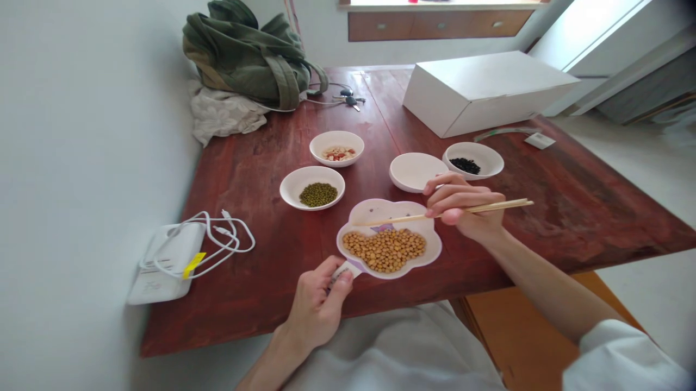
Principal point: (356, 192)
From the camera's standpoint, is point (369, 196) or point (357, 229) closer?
point (357, 229)

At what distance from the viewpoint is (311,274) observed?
22.0cm

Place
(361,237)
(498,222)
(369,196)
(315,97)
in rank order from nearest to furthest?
(498,222), (361,237), (369,196), (315,97)

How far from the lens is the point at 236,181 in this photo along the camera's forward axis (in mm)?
379

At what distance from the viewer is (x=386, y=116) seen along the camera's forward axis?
0.52m

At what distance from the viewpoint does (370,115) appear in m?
0.52

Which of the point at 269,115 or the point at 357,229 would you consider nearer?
the point at 357,229

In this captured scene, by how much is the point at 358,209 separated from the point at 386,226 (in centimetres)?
6.7

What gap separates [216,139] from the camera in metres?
0.45

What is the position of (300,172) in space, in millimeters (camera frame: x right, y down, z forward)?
(-110, -51, 338)

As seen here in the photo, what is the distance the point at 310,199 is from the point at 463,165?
36.4 centimetres

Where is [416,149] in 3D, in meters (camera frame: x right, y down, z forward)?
(0.156, -0.150, 0.451)

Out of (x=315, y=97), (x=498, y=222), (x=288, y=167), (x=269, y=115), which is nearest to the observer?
(x=498, y=222)

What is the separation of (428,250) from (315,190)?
0.25 metres

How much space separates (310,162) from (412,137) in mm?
290

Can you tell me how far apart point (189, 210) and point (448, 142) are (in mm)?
647

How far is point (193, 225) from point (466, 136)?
0.69 meters

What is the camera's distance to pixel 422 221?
258 mm

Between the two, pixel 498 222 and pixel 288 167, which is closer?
pixel 498 222

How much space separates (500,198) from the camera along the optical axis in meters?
0.20

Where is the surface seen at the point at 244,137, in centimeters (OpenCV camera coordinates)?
(-29.3, -19.2, 45.1)

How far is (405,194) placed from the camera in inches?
14.64

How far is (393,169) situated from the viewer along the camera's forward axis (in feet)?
1.12
